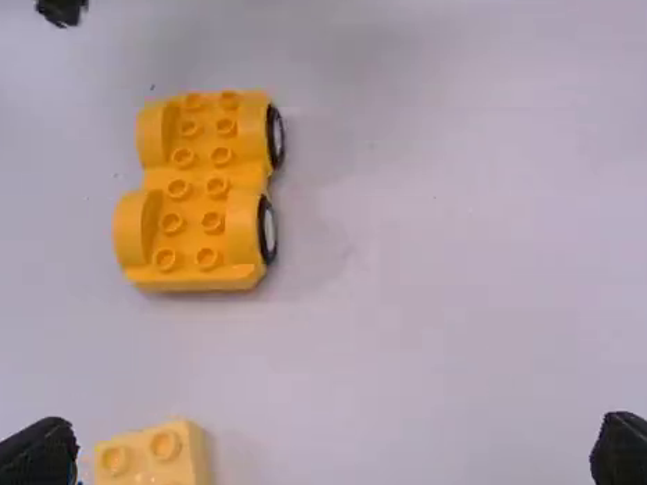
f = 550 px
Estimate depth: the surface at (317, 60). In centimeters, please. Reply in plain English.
The distance from the camera to the surface at (317, 60) is 28cm.
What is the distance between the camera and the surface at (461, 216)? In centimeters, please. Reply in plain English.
Along the camera's viewing axis, the surface at (461, 216) is 23cm out.
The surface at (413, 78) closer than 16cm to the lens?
No
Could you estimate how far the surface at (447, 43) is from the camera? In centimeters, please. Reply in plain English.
Relative to the camera, the surface at (447, 43) sits at a depth of 28cm.
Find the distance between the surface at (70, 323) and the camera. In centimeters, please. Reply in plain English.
From the viewpoint of this photo, the surface at (70, 323) is 22cm away.
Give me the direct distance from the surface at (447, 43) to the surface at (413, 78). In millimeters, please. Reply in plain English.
The distance from the surface at (447, 43) to the surface at (413, 78) is 30mm.
